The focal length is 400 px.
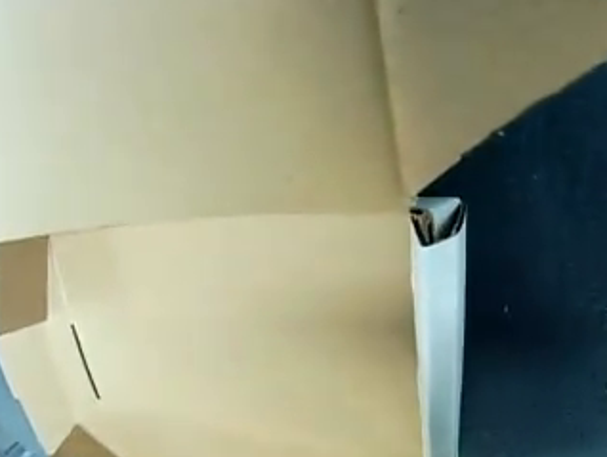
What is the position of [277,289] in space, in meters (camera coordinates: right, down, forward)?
(-0.007, 0.017, 0.112)

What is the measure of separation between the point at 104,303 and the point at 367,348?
115 mm

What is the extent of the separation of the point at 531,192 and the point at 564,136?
0.65 inches

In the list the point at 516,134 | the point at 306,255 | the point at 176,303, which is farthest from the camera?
the point at 176,303

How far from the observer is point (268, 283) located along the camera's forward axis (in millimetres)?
113

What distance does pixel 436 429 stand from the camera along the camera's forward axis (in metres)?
0.072

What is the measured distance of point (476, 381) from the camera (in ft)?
0.327

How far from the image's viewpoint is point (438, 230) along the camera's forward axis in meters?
0.062

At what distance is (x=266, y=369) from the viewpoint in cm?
12.1

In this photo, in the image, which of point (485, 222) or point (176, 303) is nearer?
point (485, 222)

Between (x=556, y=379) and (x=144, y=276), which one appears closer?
(x=556, y=379)

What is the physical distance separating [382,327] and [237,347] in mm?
50

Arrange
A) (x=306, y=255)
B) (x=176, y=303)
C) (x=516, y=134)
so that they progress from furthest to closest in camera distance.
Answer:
1. (x=176, y=303)
2. (x=306, y=255)
3. (x=516, y=134)

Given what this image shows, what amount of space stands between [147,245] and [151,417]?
3.22 inches

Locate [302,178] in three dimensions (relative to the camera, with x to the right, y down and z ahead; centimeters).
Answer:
(-0.1, -1.2, 10.0)

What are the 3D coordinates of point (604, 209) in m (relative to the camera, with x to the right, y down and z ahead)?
(0.070, -0.008, 0.077)

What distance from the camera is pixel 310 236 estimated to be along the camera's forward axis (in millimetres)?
104

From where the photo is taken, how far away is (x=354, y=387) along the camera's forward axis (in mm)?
108

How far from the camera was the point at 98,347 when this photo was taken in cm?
16.5

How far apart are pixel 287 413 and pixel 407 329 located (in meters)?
0.054

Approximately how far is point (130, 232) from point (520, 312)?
0.421 ft

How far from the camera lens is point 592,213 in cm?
7.9
